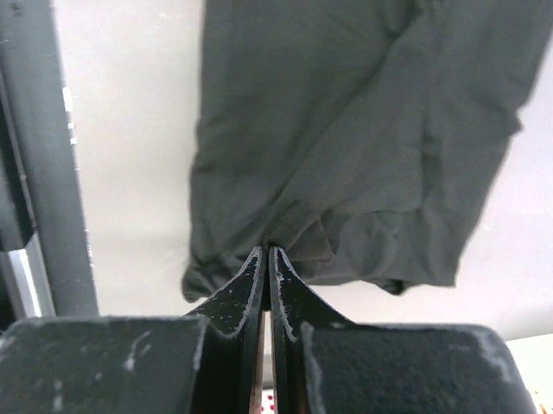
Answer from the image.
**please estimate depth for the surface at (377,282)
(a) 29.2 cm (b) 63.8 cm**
(a)

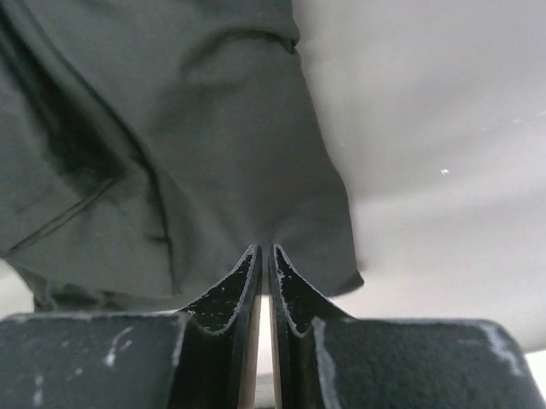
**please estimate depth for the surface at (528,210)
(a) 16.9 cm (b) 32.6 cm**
(a)

